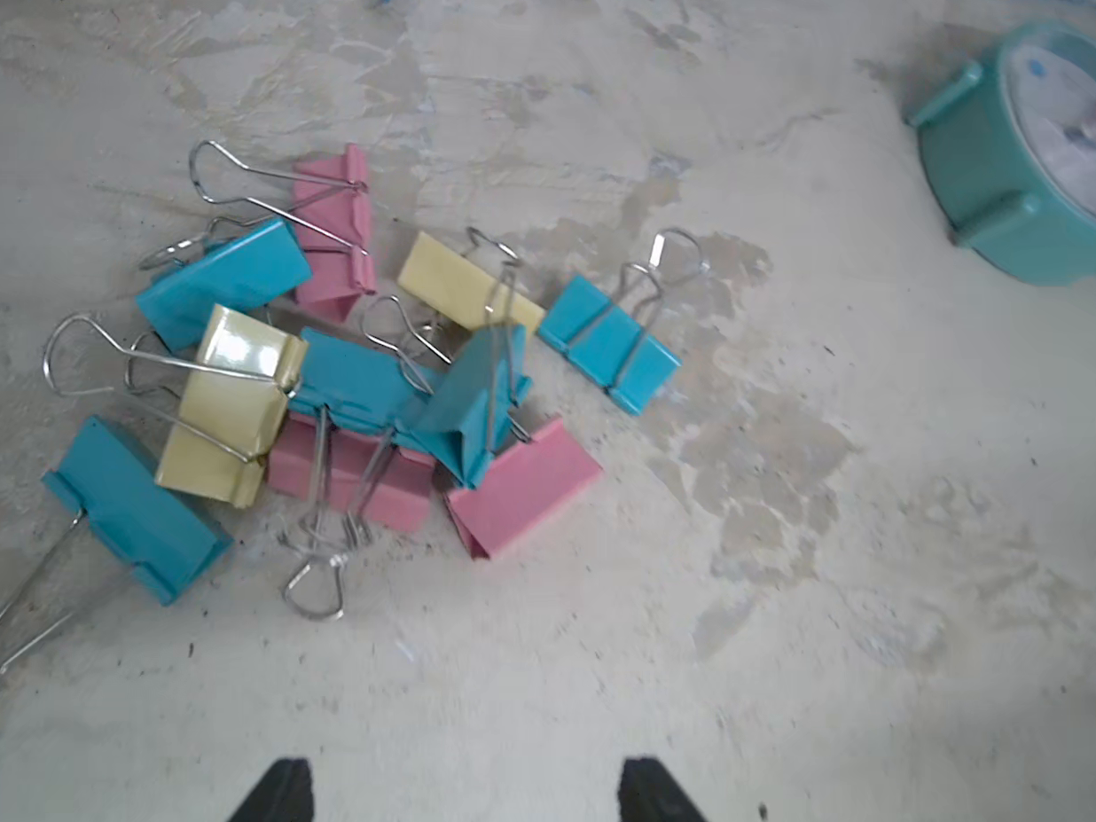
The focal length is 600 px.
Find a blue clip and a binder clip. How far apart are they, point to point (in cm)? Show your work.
Blue clip: pixel (260, 263), depth ≈ 19.2 cm
Binder clip: pixel (141, 519), depth ≈ 17.6 cm
Difference across the image ≈ 8.1 cm
Depth difference = 19.2 - 17.6 = 1.6 cm
Straight-line distance = sqrt(difference across the image^2 + depth difference^2) = sqrt(8.1^2 + 1.6^2) = 8.3 cm
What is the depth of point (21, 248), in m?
0.20
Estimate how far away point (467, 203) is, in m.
0.24
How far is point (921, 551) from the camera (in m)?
0.26
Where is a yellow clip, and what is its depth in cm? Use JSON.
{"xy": [236, 408], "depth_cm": 18.0}
